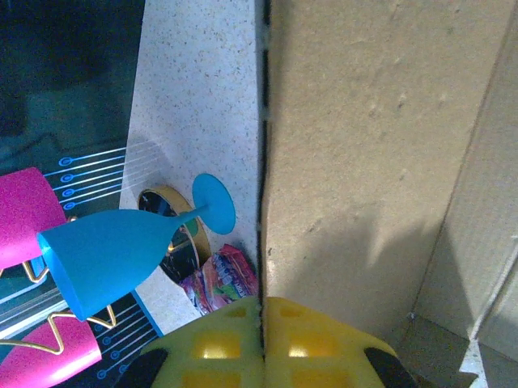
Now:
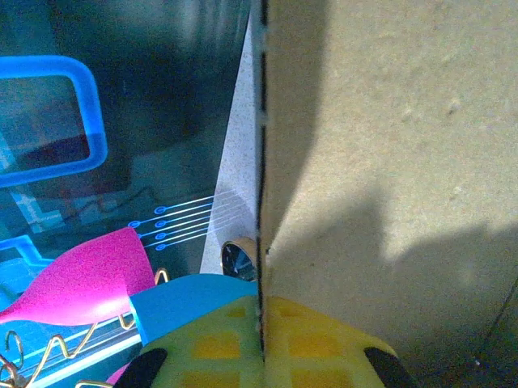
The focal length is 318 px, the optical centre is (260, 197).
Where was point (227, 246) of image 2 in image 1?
[143, 196]
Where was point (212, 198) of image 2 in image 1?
[124, 150]
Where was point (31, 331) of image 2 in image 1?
out of view
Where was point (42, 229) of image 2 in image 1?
out of view
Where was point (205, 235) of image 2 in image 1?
[119, 192]
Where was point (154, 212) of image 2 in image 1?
[59, 163]
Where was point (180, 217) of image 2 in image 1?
[90, 171]
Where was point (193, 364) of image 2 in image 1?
on the gripper
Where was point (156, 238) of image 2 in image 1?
[63, 195]
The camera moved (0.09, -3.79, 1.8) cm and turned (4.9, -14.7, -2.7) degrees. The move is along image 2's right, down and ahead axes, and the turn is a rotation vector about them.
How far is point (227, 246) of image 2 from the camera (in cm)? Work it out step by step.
Same point in image 1: (143, 196)
Lens distortion: small
Corrected for the turn = (143, 196) rotated by (-4.9, 14.7, 2.7) degrees = (229, 219)
Parallax in y = 219 − 246 = -27 px
Pixels from centre = 219 − 197 = 22 px
Depth = (focal length × move down − pixels from centre × move ahead) / parallax = (318 × (-3.79) − 22 × 1.8) / (-27) = (-1205.22 − 39.6) / (-27) = -1244.82 / (-27) = 46.1 cm
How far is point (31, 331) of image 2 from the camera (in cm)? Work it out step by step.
Same point in image 1: out of view, so can't triangulate
Depth ≈ 54.2 cm
